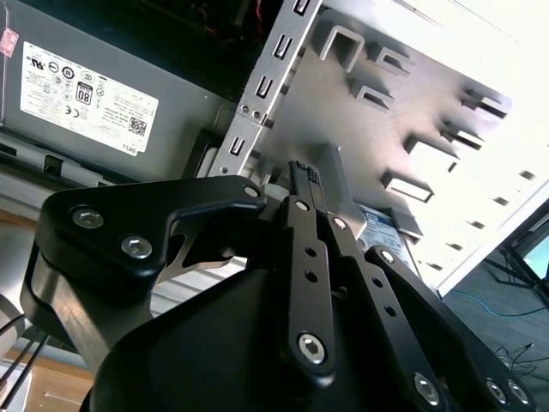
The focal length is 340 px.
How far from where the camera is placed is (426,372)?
6.9 centimetres

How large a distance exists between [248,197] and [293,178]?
42 millimetres

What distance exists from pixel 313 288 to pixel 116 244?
4.6 centimetres

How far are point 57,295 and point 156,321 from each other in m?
0.030

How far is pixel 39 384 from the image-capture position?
0.847 metres

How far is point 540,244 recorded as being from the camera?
1.254 metres

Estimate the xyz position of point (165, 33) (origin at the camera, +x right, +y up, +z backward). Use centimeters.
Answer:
(-8.4, 13.3, -26.1)

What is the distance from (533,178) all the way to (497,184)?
39 millimetres

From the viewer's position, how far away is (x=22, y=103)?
0.667 ft

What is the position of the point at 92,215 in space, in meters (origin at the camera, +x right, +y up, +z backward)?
(-0.042, -0.003, -0.077)

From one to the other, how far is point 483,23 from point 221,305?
14.34 inches

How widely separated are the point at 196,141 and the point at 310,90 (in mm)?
181

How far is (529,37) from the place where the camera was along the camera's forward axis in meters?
0.315

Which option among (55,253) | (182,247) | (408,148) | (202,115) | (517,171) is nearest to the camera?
(55,253)

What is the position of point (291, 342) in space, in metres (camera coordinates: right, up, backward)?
(0.003, -0.026, -0.063)

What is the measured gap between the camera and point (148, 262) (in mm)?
73

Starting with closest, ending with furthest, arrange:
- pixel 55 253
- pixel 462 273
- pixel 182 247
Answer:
pixel 55 253, pixel 182 247, pixel 462 273

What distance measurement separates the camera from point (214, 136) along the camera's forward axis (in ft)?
0.671

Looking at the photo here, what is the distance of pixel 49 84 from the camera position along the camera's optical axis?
197 millimetres

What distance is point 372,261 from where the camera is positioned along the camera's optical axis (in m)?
0.116

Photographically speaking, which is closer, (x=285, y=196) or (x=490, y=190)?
(x=285, y=196)

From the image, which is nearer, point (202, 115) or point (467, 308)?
point (202, 115)

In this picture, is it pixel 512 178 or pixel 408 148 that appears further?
pixel 512 178
